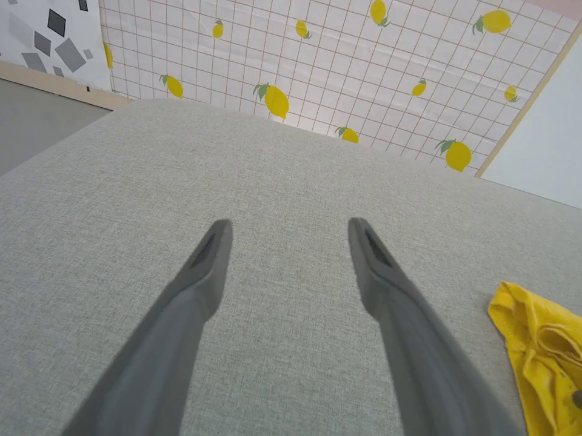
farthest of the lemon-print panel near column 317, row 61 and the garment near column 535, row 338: lemon-print panel
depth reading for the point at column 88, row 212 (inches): 9.0
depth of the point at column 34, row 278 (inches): 7.1
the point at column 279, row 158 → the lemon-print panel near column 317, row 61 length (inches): 23.4
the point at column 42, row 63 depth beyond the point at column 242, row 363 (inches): 29.8
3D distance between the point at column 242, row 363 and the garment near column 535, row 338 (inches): 7.8
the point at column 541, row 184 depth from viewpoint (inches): 43.8
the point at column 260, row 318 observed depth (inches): 7.6
